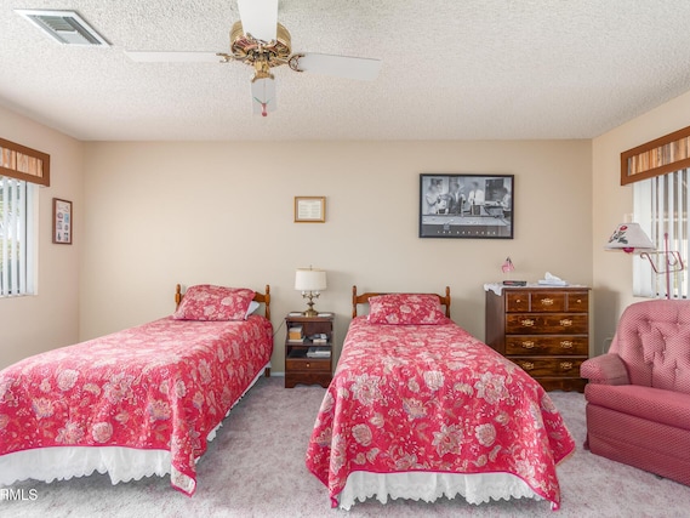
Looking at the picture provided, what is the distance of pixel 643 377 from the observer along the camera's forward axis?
2.65m

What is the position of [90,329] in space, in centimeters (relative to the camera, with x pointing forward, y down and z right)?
(433, 82, -296)

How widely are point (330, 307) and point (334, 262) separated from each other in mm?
514

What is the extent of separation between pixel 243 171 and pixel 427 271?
2404 mm

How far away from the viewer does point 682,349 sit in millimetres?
2554

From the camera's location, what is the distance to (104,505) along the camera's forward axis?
2.01 meters

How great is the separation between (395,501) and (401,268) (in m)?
2.55

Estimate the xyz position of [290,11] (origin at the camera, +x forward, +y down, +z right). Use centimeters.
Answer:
(205, -135, -30)

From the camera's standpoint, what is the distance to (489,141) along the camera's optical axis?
14.0 feet

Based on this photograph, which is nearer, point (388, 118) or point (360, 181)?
point (388, 118)

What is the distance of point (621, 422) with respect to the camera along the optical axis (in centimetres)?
242

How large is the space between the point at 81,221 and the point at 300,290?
105 inches

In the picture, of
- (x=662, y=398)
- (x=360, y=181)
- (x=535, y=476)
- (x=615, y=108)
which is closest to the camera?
(x=535, y=476)

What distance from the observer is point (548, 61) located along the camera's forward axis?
8.46 ft

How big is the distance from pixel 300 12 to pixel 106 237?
3.58m

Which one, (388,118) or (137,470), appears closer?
(137,470)

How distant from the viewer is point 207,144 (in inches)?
171

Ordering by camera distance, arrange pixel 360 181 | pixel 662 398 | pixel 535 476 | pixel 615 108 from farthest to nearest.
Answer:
pixel 360 181, pixel 615 108, pixel 662 398, pixel 535 476

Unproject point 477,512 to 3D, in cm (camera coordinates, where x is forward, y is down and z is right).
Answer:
(200, 134, 70)

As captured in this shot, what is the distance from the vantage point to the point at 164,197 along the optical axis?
4328 mm

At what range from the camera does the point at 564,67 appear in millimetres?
2661

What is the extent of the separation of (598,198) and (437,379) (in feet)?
11.1

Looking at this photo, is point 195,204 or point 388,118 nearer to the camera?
point 388,118
